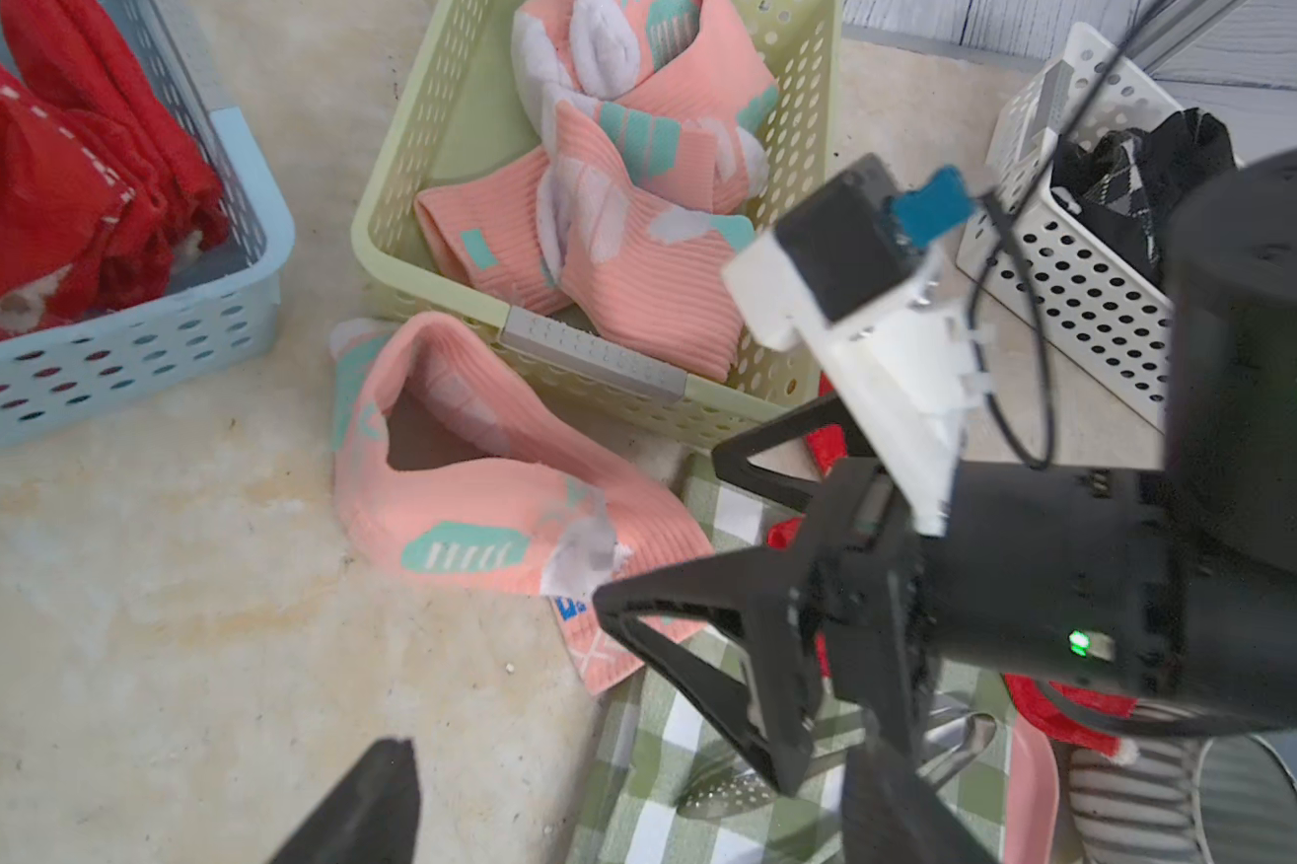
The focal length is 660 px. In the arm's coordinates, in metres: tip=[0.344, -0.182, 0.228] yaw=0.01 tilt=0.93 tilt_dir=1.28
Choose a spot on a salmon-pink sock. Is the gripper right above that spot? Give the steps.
Salmon-pink sock: at (463, 474)
Where the gripper would land: (424, 712)
Offset right in the picture ≈ -0.005 m, ignoring height (the point only appears right of the landing spot because of the viewpoint)
Offset up in the picture ≈ 0.072 m
Picture right, in the arm's axes = (cos(yaw), sin(yaw)) = (cos(0.01), sin(0.01)) = (1.000, 0.010)
Picture up, in the arm's axes = (-sin(yaw), cos(yaw)) = (-0.010, 1.000)
Move = offset right × picture right + offset up × picture up = -0.005 × (1.000, 0.010) + 0.072 × (-0.010, 1.000) = (-0.006, 0.072) m
Target = tip + move = (0.344, -0.182) + (-0.006, 0.072) = (0.338, -0.110) m
Distance to move = √((-0.006)² + 0.072²) = 0.072 m
Lined up (within 0.02 m)? 0.072 ≥ 0.02, so no
